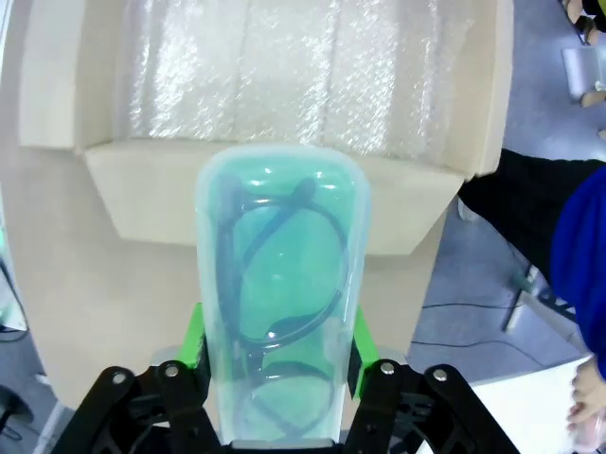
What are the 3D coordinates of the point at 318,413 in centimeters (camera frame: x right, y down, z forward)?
(0.6, 7.7, 13.2)

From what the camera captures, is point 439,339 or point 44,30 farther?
point 439,339

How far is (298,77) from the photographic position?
32.8 cm

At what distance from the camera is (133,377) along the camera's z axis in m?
0.093

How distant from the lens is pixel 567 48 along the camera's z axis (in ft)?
3.892

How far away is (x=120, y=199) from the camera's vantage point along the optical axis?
0.295 m

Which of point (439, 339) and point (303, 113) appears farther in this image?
point (439, 339)

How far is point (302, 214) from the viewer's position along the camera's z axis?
11.2 centimetres

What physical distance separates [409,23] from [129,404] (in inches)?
15.67

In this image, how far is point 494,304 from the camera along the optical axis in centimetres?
160.5

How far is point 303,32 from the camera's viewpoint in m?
0.312

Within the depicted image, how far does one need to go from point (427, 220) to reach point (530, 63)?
1488mm

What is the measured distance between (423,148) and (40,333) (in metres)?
0.605

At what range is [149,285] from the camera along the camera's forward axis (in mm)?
400

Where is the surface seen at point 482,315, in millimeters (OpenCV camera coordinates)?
(953, 437, 1618)

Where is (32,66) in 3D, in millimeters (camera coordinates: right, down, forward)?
(-267, -165, 230)

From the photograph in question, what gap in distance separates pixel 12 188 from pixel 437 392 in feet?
1.636

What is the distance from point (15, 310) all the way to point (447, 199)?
5.711ft

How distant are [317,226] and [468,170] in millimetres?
247

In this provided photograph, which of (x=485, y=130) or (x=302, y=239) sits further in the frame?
(x=485, y=130)

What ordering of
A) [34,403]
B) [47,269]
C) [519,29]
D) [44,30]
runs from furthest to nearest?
1. [34,403]
2. [519,29]
3. [47,269]
4. [44,30]

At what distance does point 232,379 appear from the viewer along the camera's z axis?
0.125 meters

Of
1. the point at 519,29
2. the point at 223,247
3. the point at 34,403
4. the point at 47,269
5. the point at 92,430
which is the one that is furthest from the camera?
the point at 34,403
